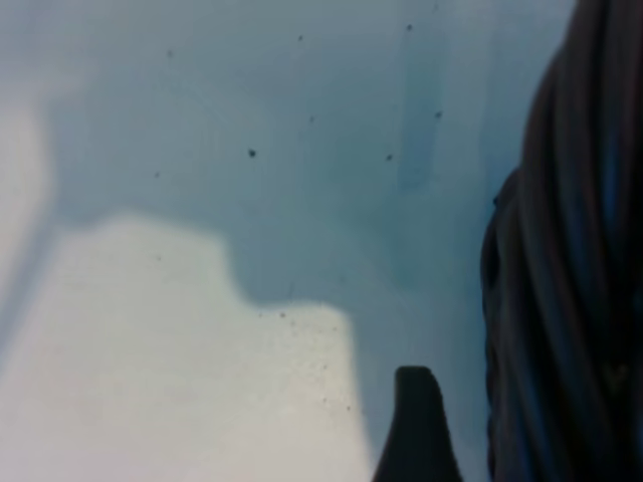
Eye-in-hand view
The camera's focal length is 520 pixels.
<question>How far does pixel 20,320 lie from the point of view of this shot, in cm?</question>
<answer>17.2</answer>
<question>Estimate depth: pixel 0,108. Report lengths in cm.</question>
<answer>16.6</answer>
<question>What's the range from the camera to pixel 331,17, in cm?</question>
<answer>16.1</answer>
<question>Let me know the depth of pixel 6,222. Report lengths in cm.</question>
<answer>17.0</answer>
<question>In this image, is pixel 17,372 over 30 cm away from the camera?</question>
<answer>No.</answer>
